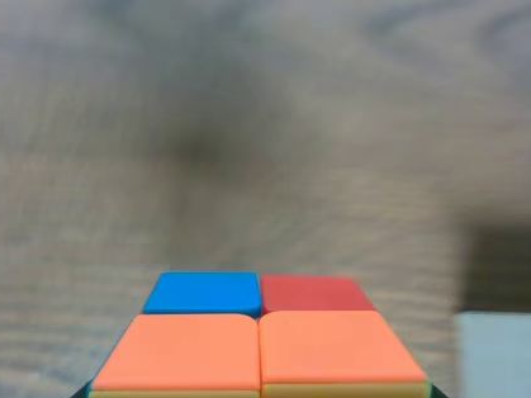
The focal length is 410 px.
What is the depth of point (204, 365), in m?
0.064
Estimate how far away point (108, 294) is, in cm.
25.0
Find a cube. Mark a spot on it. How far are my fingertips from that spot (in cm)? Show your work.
Where the fingertips would meet: pixel (251, 374), depth ≈ 9.5 cm
Cube: pixel (172, 397), depth ≈ 6.0 cm
Ahead = object depth − fingertip depth = 6.0 − 9.5 = -3.5 cm
Right of the fingertips ≈ -1.1 cm
Down from the fingertips ≈ -0.9 cm
Straight-line distance = √(ahead² + right² + down²) = √((-3.5)² + (-1.1)² + (-0.9)²) = 3.8 cm
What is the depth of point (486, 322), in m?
0.252
